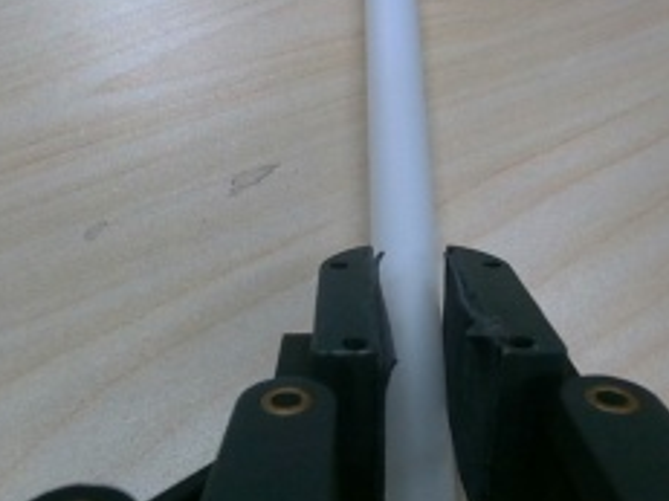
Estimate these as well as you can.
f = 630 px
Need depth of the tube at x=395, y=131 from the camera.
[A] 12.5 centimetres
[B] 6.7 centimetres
[A]

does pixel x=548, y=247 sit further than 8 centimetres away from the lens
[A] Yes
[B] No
[A]

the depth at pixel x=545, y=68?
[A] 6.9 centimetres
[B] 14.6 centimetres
[B]

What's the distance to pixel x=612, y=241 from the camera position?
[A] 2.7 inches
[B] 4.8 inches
[B]

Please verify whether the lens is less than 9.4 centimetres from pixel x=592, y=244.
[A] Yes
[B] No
[B]

